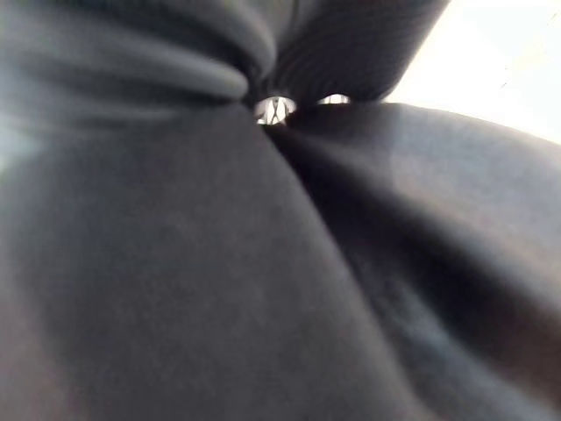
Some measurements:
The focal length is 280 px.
Question: Has point x=237, y=117 got more than 17 centimetres of space between it and the camera? Write 1 for yes and 0 for no.
Answer: 0

Question: Has point x=428, y=28 got more than 4 centimetres of space between it and the camera? Write 1 for yes and 0 for no.
Answer: 1

Question: Has point x=188, y=169 got more than 3.5 centimetres of space between it and the camera? Write 1 for yes and 0 for no.
Answer: 1

Question: Has point x=344, y=314 got more than 10 centimetres of space between it and the camera? Write 1 for yes and 0 for no.
Answer: 0

Question: Has point x=467, y=389 got more than 10 centimetres of space between it and the camera? Write 1 for yes and 0 for no.
Answer: 0

